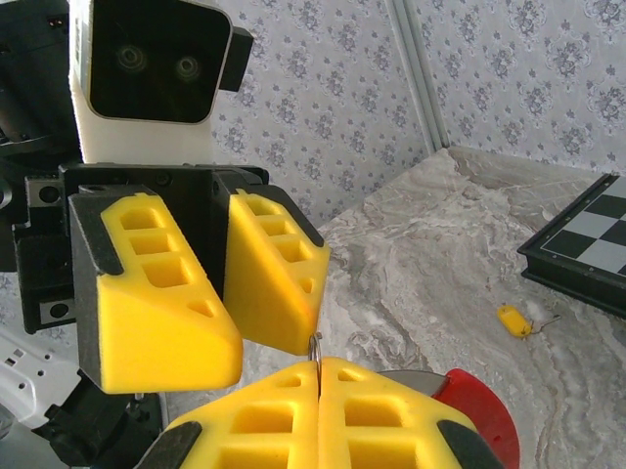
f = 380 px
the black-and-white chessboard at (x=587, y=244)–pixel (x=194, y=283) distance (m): 0.47
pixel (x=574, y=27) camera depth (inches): 20
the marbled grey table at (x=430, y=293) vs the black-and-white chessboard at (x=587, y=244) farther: marbled grey table
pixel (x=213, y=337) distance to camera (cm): 9
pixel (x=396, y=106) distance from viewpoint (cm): 83
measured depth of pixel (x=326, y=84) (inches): 30
